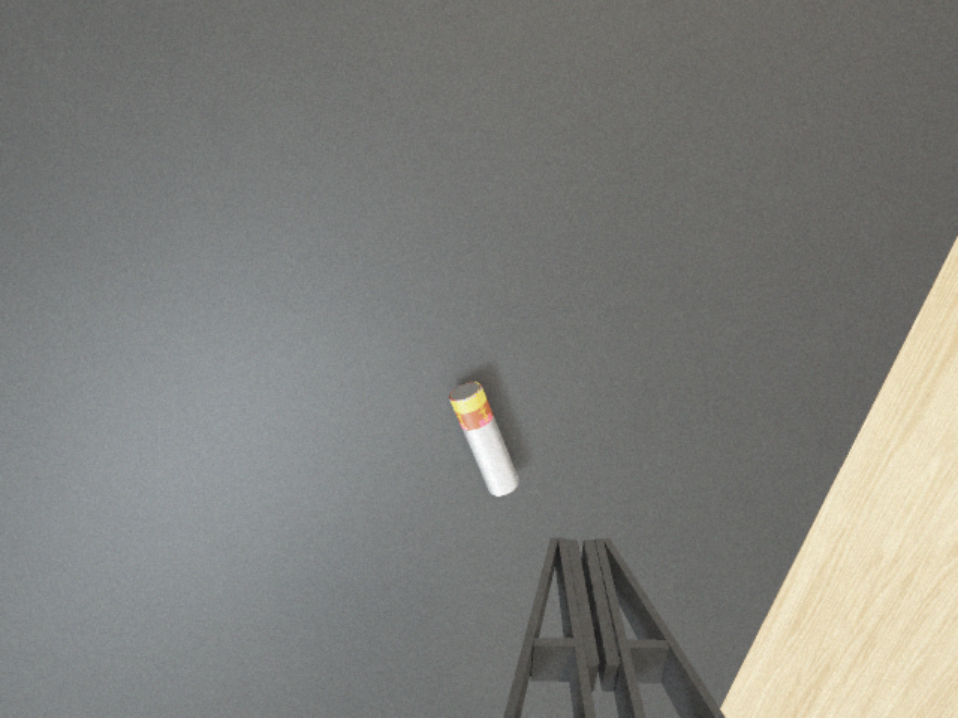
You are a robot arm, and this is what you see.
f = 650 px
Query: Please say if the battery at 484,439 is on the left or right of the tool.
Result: Easy: left.
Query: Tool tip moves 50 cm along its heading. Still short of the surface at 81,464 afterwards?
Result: Nope.
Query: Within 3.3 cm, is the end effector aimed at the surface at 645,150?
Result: Nope.
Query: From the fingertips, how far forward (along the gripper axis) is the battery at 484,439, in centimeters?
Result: About 19.0 cm along the axis.
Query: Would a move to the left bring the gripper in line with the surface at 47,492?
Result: Yep.
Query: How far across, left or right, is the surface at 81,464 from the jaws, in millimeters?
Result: Maybe 256 mm to the left.
